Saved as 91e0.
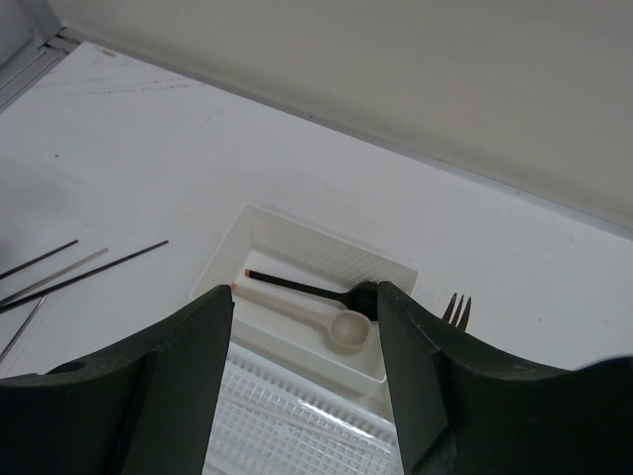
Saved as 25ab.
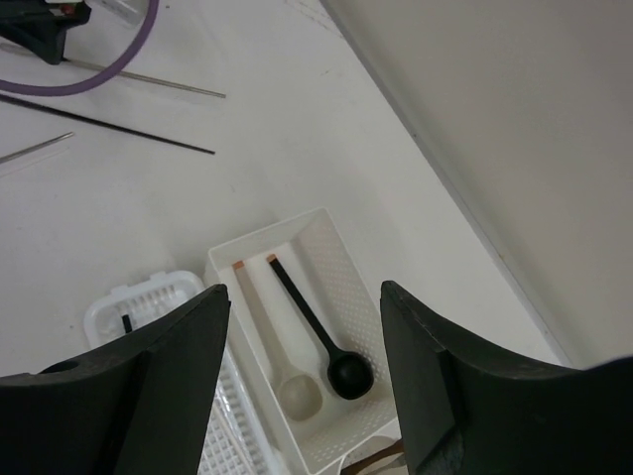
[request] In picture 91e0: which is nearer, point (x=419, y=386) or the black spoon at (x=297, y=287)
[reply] point (x=419, y=386)
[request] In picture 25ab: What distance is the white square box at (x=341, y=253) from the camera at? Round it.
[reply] 38 cm
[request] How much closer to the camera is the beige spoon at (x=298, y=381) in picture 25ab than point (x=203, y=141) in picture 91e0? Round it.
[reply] 19 cm
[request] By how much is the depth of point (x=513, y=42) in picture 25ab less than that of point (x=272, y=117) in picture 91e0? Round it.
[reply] 20 cm
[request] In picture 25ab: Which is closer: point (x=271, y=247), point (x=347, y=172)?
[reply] point (x=271, y=247)
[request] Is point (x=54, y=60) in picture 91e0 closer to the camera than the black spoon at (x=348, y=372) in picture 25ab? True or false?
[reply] false
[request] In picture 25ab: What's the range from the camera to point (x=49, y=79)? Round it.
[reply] 43 cm
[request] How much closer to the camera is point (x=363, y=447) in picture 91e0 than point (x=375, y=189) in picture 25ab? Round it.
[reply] 12 cm
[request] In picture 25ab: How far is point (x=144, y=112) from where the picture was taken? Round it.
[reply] 46 cm
